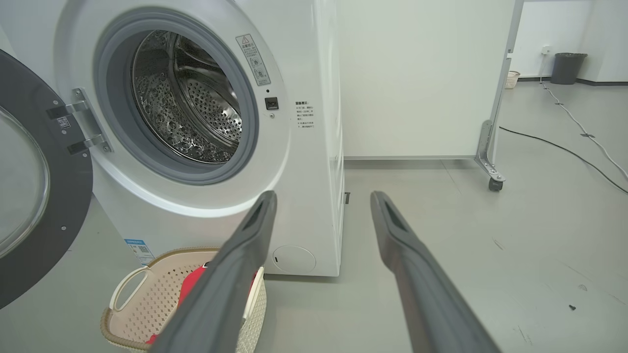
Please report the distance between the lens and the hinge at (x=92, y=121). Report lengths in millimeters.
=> roughly 462 millimeters
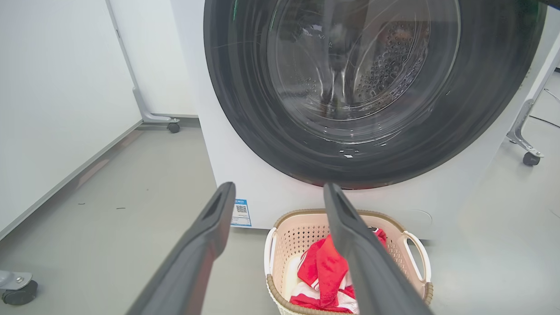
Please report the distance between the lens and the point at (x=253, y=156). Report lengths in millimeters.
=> roughly 480 millimeters
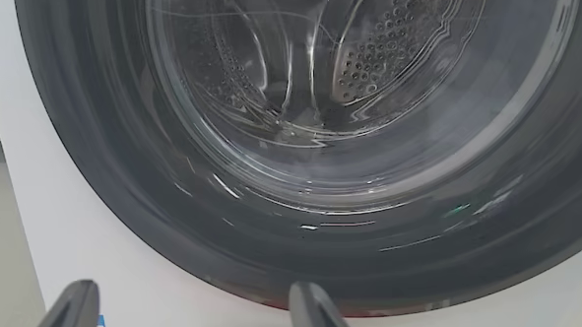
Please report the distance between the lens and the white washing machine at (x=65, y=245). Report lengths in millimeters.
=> roughly 473 millimeters
